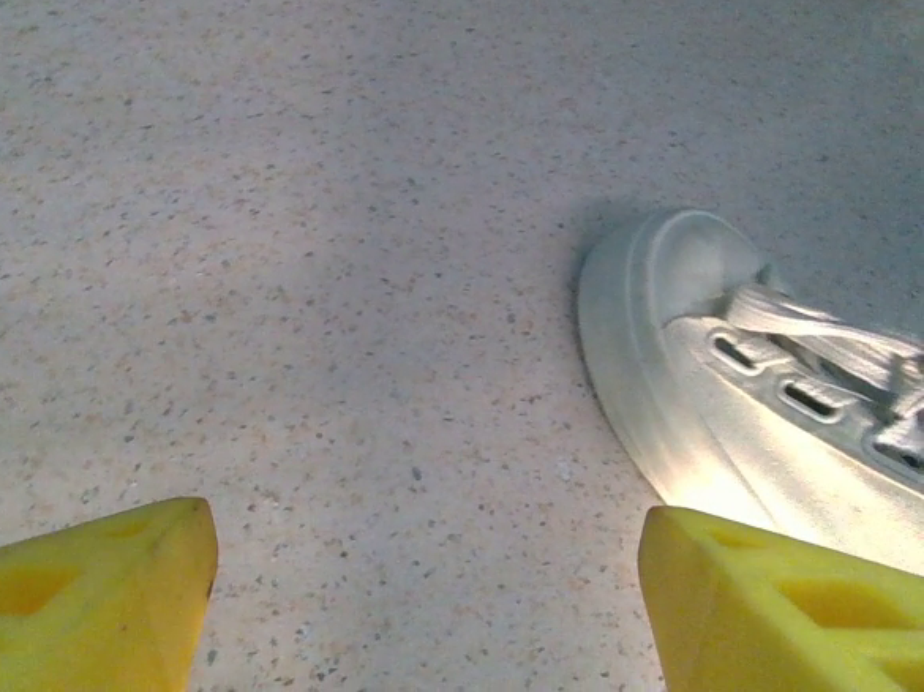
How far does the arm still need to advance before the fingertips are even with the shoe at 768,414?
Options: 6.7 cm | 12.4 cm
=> 12.4 cm
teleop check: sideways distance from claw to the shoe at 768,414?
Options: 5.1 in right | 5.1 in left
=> 5.1 in right
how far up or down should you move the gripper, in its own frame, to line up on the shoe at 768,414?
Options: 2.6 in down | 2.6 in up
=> 2.6 in down
